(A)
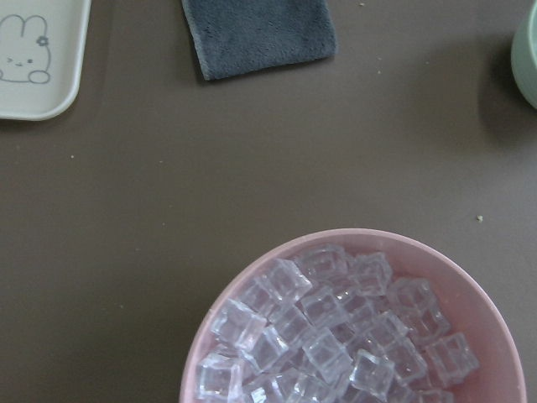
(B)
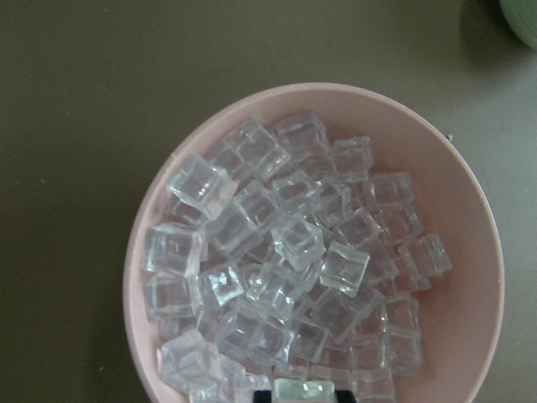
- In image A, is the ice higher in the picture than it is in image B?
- No
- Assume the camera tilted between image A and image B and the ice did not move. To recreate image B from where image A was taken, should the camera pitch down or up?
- Down
